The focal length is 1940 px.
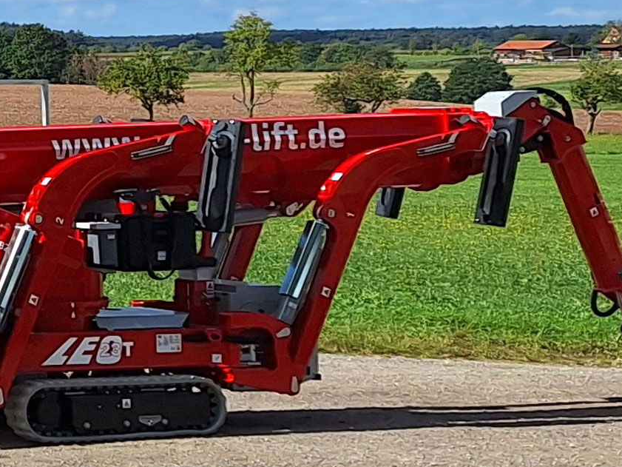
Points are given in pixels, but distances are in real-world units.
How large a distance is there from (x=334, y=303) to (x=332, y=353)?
11.8ft

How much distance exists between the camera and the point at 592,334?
16961mm

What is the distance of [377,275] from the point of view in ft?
76.0

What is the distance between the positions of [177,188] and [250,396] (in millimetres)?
2141

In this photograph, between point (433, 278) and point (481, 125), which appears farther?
point (433, 278)

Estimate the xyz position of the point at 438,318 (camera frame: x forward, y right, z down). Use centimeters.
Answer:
(1815, 119, 79)

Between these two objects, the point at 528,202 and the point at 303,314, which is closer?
the point at 303,314

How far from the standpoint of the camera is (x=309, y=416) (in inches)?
498

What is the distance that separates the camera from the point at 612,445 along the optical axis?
448 inches

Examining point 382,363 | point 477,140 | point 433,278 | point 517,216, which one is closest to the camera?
point 477,140

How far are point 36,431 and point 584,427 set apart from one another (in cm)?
343

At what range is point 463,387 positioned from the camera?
14191 millimetres

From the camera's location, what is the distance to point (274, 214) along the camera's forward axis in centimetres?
1275

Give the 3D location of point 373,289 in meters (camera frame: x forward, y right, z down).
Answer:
(21.26, 0.69, 0.61)

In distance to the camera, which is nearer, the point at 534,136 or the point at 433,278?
the point at 534,136

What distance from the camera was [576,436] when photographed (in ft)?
38.6

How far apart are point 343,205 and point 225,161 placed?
84 cm

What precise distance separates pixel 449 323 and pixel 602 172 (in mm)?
39877

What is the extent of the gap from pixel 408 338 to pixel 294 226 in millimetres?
17115

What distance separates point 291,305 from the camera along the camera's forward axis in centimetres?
1208

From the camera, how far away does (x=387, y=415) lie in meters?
12.7

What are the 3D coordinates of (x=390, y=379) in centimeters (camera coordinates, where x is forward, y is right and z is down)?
(1457, 59, 109)

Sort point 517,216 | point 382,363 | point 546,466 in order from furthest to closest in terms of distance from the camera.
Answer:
point 517,216 → point 382,363 → point 546,466
